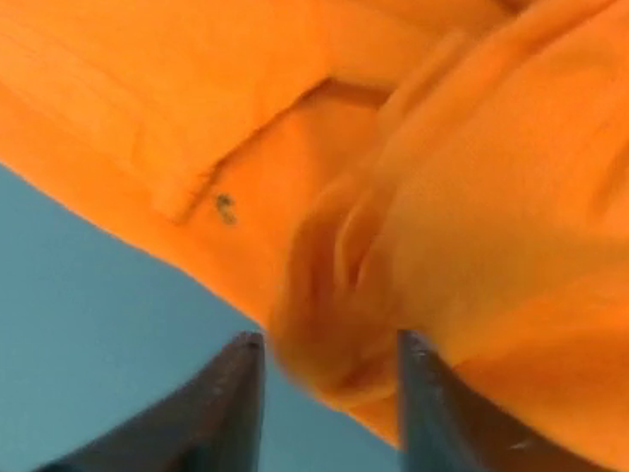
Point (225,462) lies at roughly 9.7 cm from the camera.
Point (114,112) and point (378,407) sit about 12.1 cm from each other.
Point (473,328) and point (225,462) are 7.9 cm apart.
